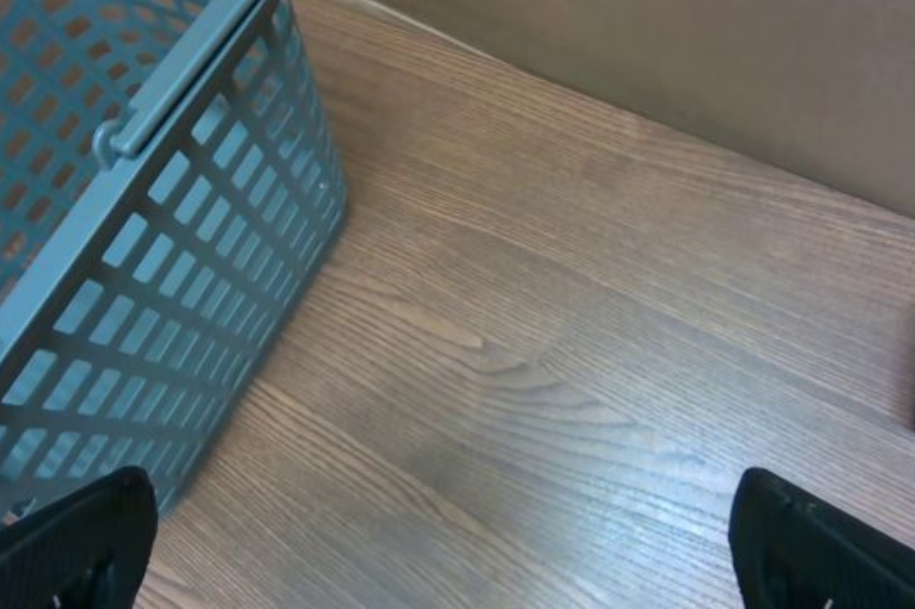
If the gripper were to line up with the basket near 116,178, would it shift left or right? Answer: Going by the photo, left.
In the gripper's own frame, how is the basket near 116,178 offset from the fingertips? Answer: Move 5.1 in to the left, 0.8 in up and 6.0 in forward.
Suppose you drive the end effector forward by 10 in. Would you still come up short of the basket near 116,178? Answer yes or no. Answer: No
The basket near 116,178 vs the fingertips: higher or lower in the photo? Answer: In the photo, the basket near 116,178 appears higher than the fingertips.
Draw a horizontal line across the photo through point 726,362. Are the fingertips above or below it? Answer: The fingertips appear below point 726,362 in the photo.
